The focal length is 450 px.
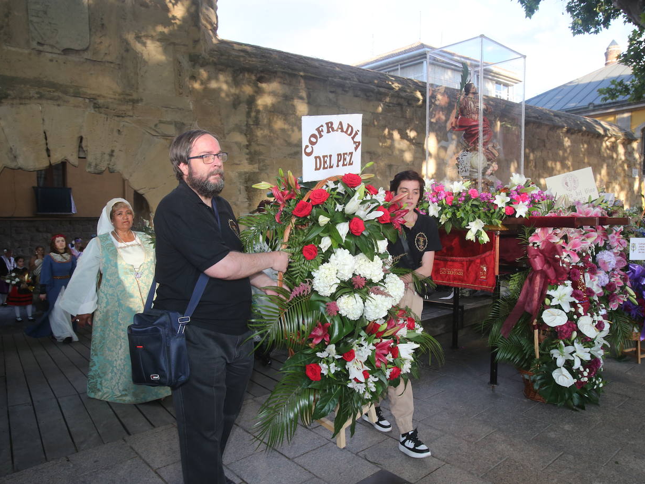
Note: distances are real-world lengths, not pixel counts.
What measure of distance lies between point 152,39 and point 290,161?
2.36 m

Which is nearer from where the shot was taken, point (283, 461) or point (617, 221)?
point (283, 461)

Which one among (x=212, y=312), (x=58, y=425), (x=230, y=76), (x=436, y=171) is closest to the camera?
(x=212, y=312)

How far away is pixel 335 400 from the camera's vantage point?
8.11 ft

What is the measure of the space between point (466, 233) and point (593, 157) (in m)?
10.3

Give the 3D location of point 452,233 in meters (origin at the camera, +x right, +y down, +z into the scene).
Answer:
(1.36, -0.09, 4.67)

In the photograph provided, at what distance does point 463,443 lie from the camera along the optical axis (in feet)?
11.0

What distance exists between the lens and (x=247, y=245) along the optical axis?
2.59 meters

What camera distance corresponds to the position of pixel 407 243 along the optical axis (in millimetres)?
3435

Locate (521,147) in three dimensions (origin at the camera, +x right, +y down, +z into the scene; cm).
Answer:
(333, -158, 748)

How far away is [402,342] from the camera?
8.75 feet

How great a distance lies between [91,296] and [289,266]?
2.75 meters

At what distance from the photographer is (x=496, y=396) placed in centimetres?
427

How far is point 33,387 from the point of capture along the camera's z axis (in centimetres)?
484

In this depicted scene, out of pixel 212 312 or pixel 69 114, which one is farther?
pixel 69 114

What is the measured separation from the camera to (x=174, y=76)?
5.79 m

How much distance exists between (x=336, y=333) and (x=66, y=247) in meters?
7.65

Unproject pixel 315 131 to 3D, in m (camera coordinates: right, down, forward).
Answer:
(-0.04, -0.67, 2.73)

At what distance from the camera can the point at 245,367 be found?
2496 millimetres

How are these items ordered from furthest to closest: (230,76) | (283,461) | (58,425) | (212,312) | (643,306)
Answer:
(230,76)
(643,306)
(58,425)
(283,461)
(212,312)

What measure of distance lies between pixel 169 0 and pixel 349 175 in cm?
465

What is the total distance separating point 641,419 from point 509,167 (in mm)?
4387

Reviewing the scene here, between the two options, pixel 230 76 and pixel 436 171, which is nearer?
pixel 230 76
